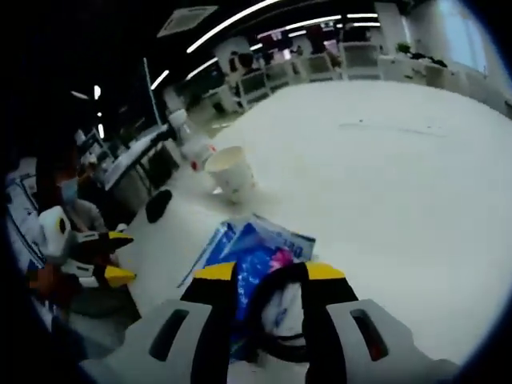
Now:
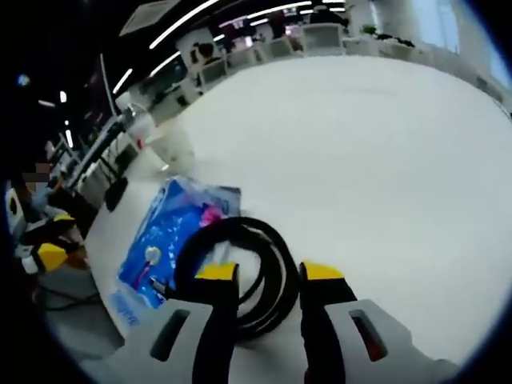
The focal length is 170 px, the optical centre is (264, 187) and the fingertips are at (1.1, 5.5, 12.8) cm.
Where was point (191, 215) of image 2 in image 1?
[261, 254]
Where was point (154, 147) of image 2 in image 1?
[216, 177]
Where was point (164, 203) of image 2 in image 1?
[235, 242]
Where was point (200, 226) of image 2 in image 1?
[271, 266]
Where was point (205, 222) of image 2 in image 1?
[276, 263]
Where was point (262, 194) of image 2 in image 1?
[329, 238]
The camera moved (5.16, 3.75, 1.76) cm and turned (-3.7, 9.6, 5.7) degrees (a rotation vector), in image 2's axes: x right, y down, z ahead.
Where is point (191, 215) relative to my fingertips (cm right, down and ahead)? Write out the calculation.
In image 1: (261, 254)
Lens distortion: too large to triangulate
Depth by eye: about 16.7 cm
Right of the camera: about -7.7 cm
Down from the camera: about 3.0 cm
Offset = (right, down, depth) - fingertips = (-7.7, 3.0, 16.7) - (1.1, 5.5, 12.8) = (-8.8, -2.5, 3.9) cm
If I closed now, would that point be between the fingertips? no
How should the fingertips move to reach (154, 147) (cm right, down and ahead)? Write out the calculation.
In image 1: (216, 177)
Lens distortion: too large to triangulate
Depth by eye: about 21.0 cm
Right of the camera: about -16.3 cm
Down from the camera: about -6.0 cm
Offset = (right, down, depth) - fingertips = (-16.3, -6.0, 21.0) - (1.1, 5.5, 12.8) = (-17.4, -11.5, 8.2) cm
If I closed now, would that point be between the fingertips? no
